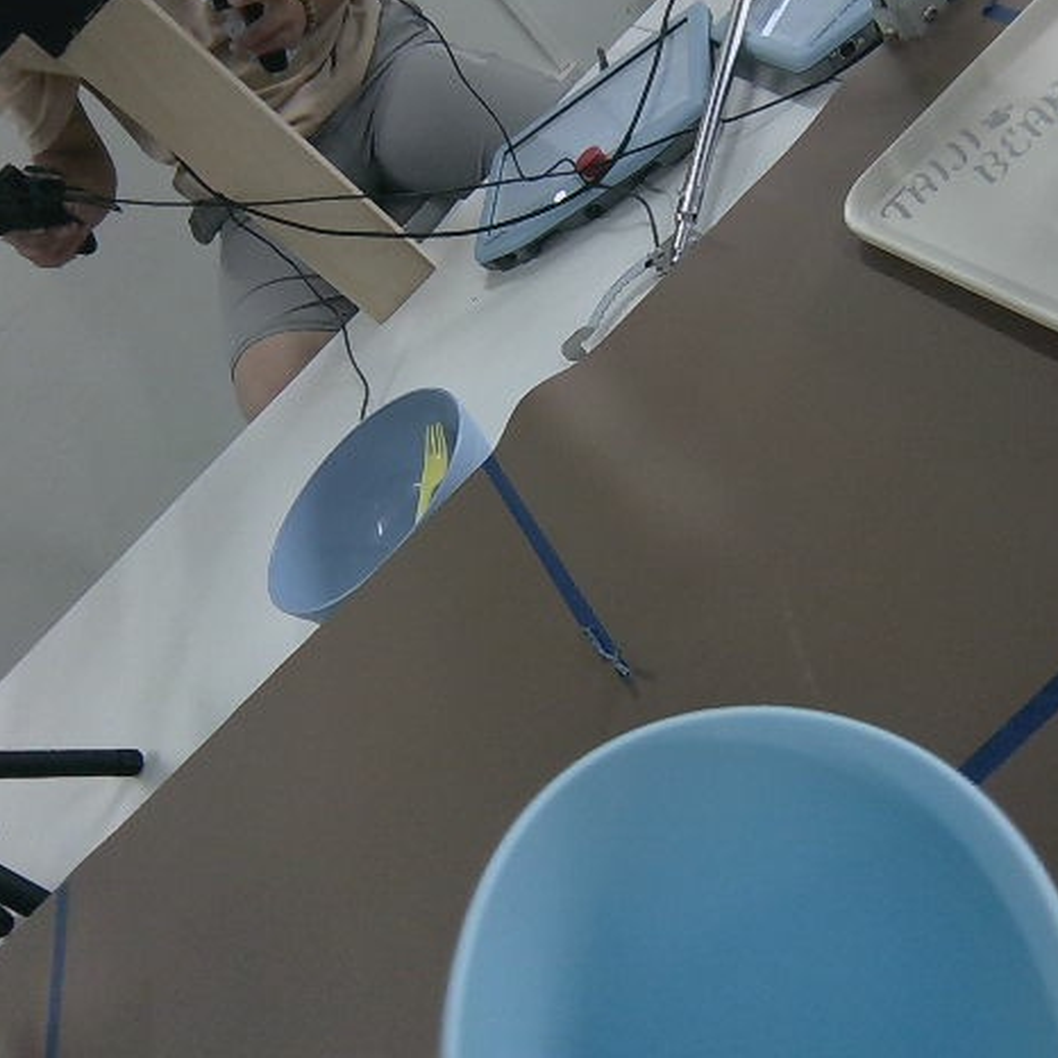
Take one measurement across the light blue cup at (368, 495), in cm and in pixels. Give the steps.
True size ≈ 19.4 cm
Edge pixels: (271, 593), (460, 404)
Size in the image = √((460 - 271)² + (593 - 404)²) = 267 px
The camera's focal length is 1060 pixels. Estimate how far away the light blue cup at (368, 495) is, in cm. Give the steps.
Depth = focal length · true size / size in the image = 1060 · 19.4 / 267 = 77.0 cm
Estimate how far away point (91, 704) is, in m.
1.091
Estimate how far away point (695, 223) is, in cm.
88.3
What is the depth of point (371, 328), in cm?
121.4
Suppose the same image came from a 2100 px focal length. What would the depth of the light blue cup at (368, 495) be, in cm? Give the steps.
Depth = focal length · true size / size in the image = 2100 · 19.4 / 267 = 152.6 cm
